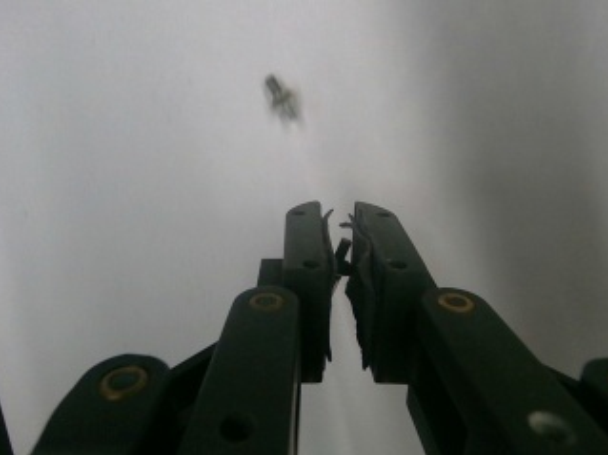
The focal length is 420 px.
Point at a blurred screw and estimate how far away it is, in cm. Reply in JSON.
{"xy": [283, 98], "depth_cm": 13.9}
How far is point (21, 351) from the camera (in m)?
0.15
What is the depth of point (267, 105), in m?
0.14
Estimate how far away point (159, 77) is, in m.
0.14
